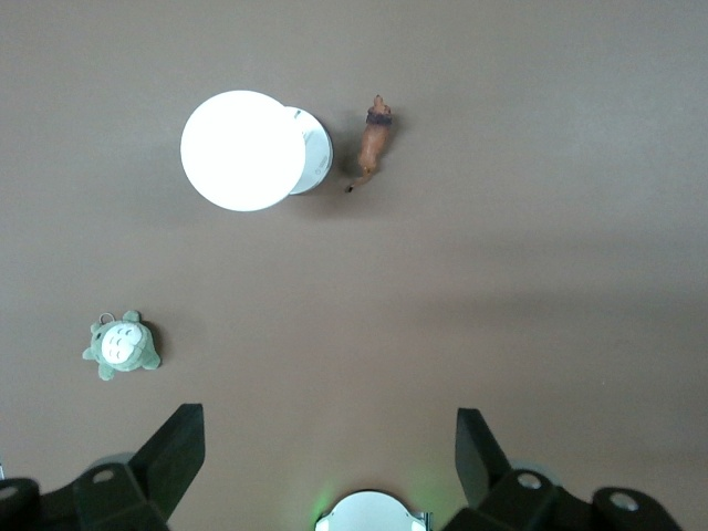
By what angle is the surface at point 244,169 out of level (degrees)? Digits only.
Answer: 13
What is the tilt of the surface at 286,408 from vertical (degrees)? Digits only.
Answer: 90
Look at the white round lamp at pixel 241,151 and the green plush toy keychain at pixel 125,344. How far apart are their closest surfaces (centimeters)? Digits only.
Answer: 29.7
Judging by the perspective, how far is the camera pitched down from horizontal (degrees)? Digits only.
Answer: 79
